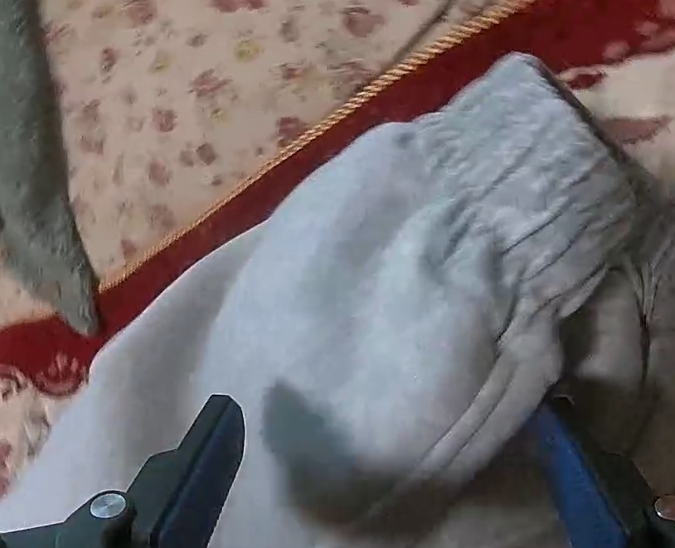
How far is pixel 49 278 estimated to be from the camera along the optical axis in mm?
624

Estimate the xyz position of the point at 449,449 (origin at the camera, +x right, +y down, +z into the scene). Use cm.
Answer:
(2.4, 3.9, 10.5)

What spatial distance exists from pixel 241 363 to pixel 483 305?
0.074 meters

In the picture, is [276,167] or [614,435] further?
[276,167]

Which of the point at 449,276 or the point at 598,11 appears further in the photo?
the point at 598,11

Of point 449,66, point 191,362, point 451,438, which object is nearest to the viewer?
point 451,438

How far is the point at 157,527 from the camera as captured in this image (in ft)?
0.245

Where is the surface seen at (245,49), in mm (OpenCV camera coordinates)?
(-84, -197, 415)

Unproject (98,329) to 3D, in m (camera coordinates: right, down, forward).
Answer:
(-0.318, 0.073, 0.621)

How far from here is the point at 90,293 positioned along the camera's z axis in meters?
0.603

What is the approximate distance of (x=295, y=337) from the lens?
0.446ft

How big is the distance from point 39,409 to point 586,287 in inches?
29.46

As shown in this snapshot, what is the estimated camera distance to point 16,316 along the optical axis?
734 mm

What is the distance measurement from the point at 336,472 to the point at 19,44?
1.929ft

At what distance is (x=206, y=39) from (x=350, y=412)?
0.413m

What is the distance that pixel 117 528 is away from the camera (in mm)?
72

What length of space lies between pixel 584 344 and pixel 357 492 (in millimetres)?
65

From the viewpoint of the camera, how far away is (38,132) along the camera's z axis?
523mm

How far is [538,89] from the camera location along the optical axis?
0.407 ft

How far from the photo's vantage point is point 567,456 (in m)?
0.088

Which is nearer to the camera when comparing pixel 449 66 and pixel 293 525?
pixel 293 525

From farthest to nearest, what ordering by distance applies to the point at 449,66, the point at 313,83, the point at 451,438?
the point at 313,83 → the point at 449,66 → the point at 451,438

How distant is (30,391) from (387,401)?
73.1 centimetres
